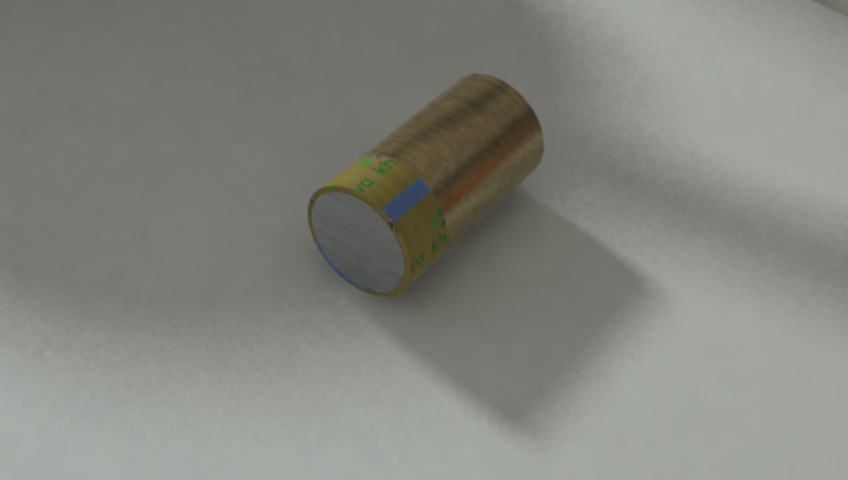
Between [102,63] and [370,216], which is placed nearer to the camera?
[370,216]

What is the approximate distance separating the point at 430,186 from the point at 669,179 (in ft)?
0.284

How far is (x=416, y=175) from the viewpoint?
32.8cm

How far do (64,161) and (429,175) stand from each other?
0.113 m

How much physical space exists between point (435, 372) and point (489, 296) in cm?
3.0

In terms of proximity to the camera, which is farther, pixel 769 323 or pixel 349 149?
pixel 349 149

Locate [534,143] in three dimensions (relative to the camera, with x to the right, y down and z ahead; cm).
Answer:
(3.0, -2.6, 35.6)

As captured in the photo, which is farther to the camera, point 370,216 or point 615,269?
point 615,269

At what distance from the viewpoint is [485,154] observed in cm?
34.2

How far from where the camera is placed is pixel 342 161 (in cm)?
38.0

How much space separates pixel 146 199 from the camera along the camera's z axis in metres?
0.365

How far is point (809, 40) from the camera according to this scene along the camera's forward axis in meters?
0.437

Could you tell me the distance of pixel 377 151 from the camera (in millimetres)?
335

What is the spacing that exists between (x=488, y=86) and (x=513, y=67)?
0.066 m

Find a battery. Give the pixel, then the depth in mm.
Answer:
[425, 184], 328 mm

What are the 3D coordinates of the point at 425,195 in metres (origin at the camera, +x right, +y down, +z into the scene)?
(0.000, -0.011, 0.327)

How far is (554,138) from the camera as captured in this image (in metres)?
0.393

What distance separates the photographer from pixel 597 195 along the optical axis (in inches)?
14.75
